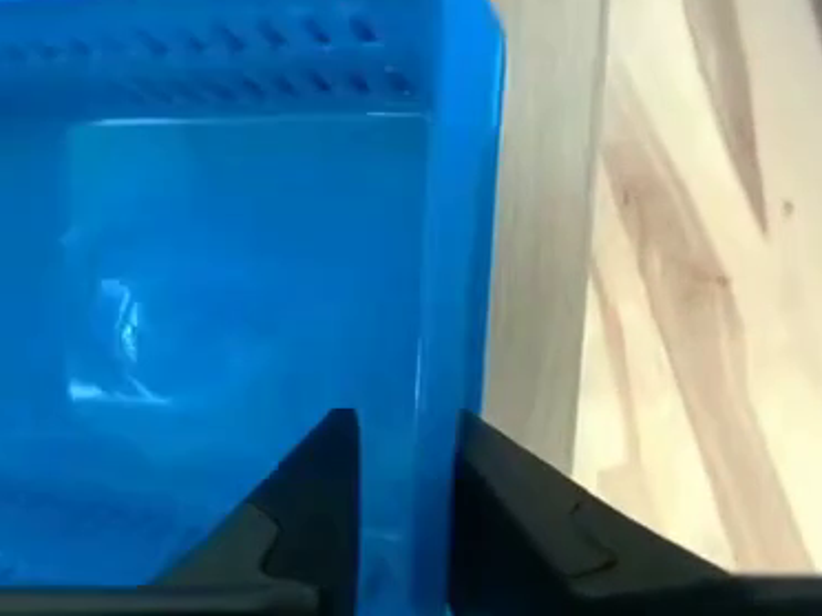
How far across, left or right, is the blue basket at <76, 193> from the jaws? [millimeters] Left: 81 millimeters.
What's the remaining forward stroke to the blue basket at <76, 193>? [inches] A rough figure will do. 4 inches.
